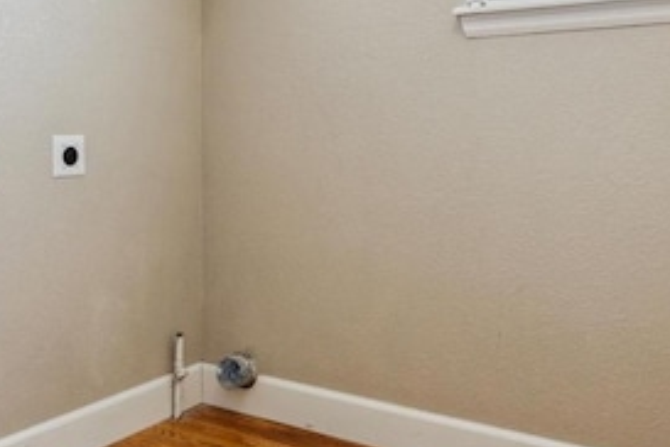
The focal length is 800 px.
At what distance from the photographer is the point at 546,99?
2142 millimetres

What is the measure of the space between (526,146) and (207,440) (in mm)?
1277

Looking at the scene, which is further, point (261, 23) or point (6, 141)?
point (261, 23)

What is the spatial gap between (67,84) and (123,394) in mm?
962

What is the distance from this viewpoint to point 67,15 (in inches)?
84.8

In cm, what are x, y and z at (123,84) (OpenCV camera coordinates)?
(-65, -43, 237)

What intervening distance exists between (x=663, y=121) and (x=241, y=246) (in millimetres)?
1318

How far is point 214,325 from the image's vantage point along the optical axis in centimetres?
277

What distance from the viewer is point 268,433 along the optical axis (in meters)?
2.56

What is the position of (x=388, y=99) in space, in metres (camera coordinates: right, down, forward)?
(0.15, -0.37, 2.35)

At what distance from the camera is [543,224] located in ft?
7.17

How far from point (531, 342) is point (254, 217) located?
0.93m

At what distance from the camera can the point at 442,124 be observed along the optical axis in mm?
2284

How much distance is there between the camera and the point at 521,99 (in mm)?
2172

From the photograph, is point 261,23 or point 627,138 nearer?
point 627,138

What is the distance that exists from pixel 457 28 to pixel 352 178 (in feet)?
1.77

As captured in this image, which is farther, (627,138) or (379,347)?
(379,347)

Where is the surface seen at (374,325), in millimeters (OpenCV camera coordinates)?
(106, 293, 2465)

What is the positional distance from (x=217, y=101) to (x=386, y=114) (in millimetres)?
630

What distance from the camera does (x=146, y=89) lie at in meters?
2.46

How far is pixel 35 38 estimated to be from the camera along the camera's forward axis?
2.07m
